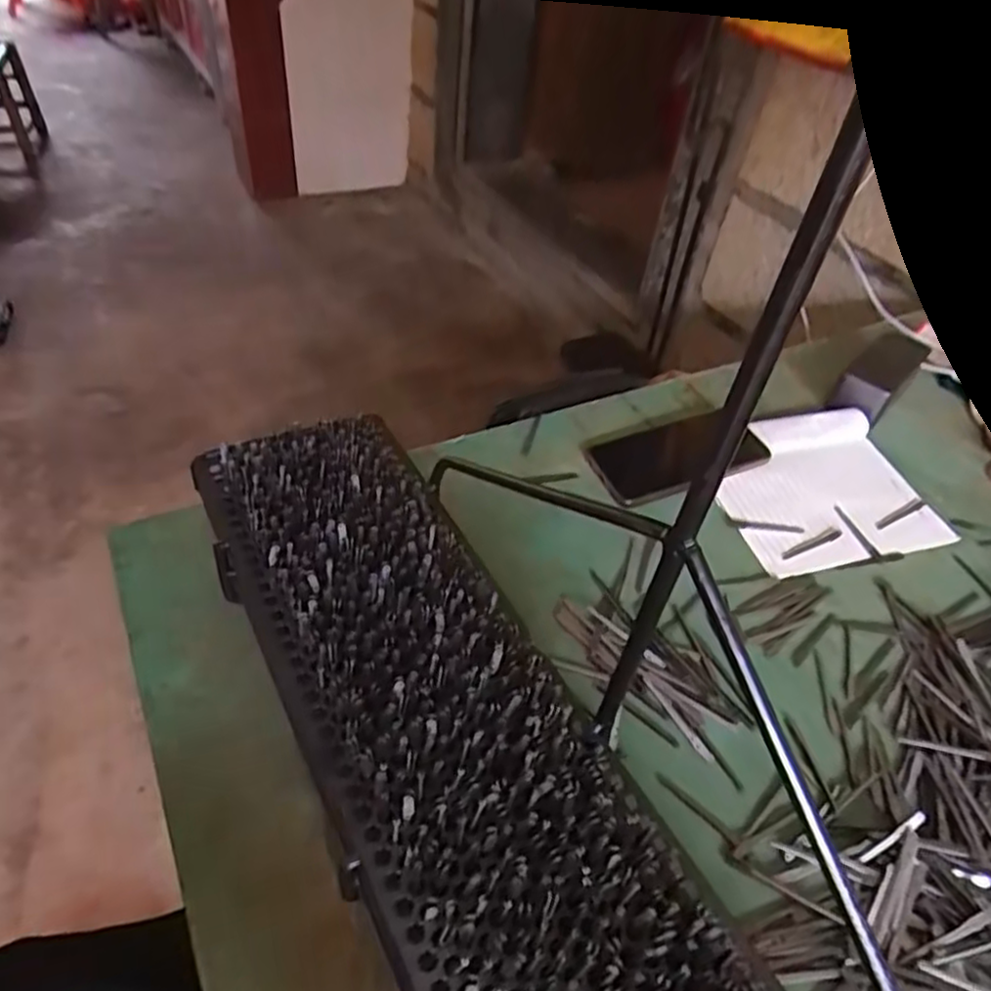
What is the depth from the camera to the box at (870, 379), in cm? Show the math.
Opposite edges: (896, 330), (834, 409)
Real span parallel to the image plane ~ 10.7 cm
Span in pixels = sqrt((896 - 834)**2 + (409 - 330)**2) = 100 px
Focal length ~ 700 px
Depth = focal length * real span / span in pixels = 700 * 10.7 / 100 = 74.9 cm
